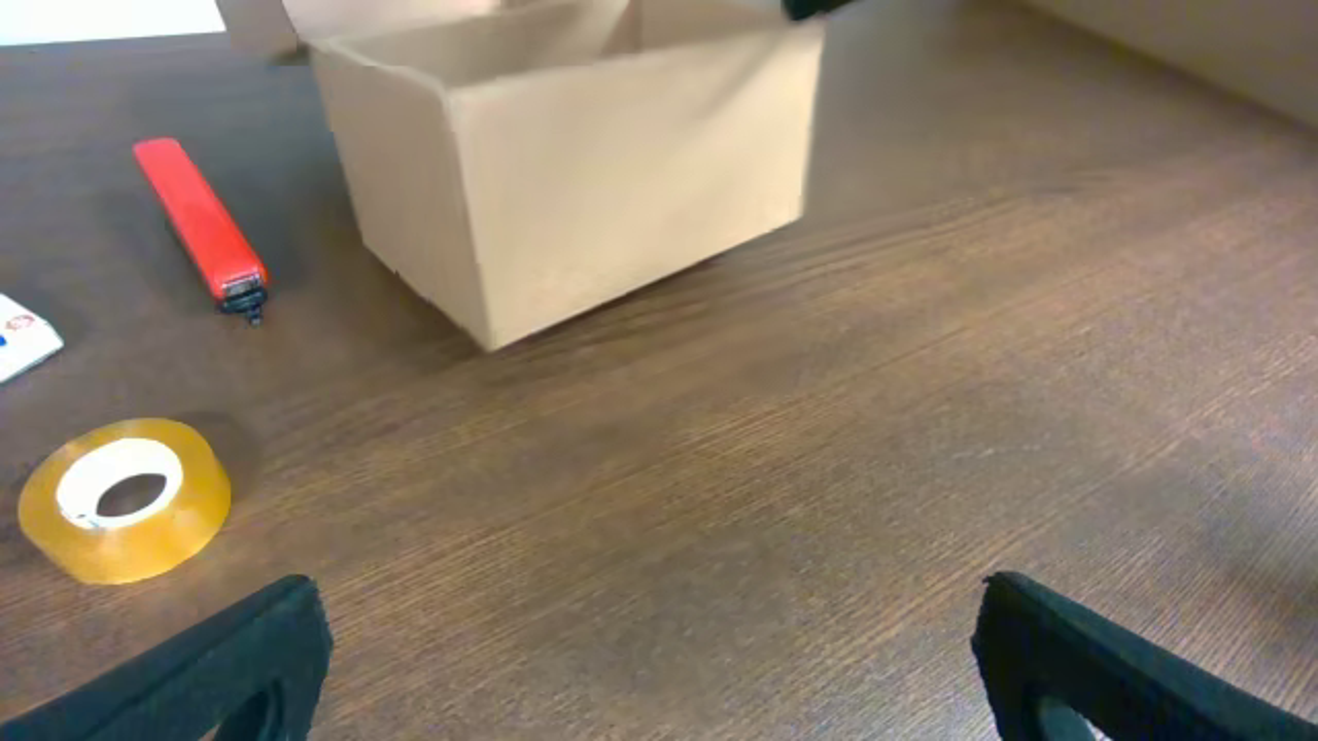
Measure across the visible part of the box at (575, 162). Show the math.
True size ≈ 22.4 cm
Edge pixels: (354, 200), (811, 123)
Size in pixels = √((811 - 354)² + (200 - 123)²) = 463 px
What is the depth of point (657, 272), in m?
0.322
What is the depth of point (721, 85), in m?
0.289
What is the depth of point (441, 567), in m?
0.236
